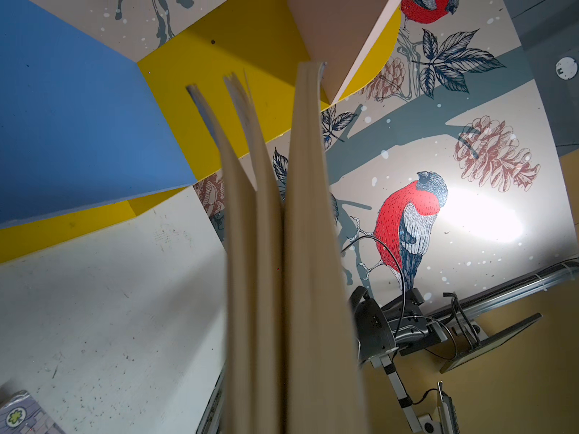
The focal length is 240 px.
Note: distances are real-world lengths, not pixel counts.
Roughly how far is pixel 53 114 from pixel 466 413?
135.2 centimetres

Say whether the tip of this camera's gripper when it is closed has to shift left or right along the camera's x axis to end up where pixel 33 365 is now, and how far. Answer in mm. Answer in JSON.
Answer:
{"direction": "left", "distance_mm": 250}

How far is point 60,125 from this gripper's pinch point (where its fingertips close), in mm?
256

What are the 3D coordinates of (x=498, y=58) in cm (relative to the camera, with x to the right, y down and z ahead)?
(53.3, -38.0, 63.4)

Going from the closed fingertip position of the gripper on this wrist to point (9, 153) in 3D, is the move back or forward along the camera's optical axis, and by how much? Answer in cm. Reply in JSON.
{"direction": "forward", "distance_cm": 6.3}

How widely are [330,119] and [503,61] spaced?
448 millimetres

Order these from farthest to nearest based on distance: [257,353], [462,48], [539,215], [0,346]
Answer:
[539,215] → [462,48] → [0,346] → [257,353]

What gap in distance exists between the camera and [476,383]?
0.910 meters

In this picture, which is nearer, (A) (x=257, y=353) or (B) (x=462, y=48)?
(A) (x=257, y=353)

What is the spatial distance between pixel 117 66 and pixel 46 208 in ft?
0.830

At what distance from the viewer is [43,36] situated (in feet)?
0.727

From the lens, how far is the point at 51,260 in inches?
11.26

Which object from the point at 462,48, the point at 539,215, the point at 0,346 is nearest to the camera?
the point at 0,346

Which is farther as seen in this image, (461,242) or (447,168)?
(461,242)

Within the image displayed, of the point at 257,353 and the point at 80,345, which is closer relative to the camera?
the point at 257,353

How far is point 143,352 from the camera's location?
1.152 feet

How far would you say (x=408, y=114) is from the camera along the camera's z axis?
677 millimetres

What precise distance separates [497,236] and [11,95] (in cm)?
99.5

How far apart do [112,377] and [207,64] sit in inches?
16.81

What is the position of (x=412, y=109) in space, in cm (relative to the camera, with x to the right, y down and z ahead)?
(33.4, -27.6, 67.4)

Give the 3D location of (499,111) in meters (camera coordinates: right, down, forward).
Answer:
(0.549, -0.260, 0.655)

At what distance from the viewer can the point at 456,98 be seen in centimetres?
65.9

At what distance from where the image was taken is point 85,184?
20.5cm

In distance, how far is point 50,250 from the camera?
28.9 centimetres

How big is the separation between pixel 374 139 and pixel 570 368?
988mm

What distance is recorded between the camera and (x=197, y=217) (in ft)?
2.200

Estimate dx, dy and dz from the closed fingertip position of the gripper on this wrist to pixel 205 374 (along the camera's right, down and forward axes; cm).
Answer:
(-15.2, 22.2, 35.5)
